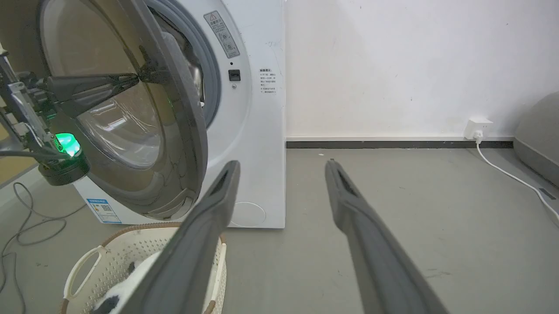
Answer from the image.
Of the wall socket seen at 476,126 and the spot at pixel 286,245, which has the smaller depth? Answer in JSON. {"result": "spot at pixel 286,245"}
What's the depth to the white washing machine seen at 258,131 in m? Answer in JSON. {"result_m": 0.471}
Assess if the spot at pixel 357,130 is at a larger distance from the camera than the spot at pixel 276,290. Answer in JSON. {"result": true}
